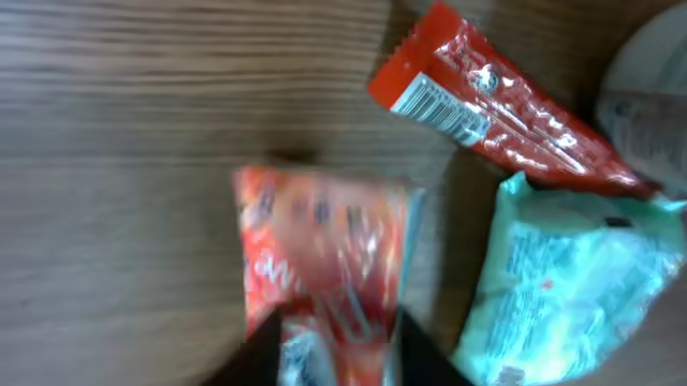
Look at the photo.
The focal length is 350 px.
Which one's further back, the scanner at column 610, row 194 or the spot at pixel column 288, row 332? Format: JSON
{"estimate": null}
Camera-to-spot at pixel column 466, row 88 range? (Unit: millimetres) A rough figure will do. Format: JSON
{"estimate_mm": 113}
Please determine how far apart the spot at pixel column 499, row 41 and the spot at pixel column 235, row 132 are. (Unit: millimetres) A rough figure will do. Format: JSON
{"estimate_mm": 96}
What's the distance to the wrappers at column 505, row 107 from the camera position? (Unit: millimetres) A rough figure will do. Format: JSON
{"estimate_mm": 118}
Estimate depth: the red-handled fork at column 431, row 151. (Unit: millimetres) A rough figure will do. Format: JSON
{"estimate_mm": null}
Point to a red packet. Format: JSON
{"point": [321, 257]}
